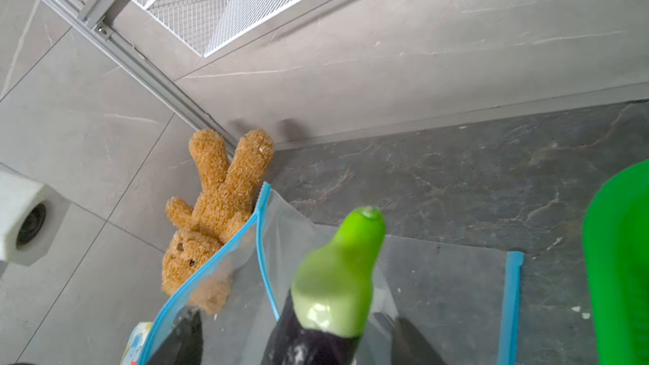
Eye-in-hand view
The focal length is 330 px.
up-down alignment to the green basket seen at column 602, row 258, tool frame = down 7.4 cm
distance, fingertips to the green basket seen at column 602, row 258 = 24.0 cm
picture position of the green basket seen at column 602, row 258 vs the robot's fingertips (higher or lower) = higher
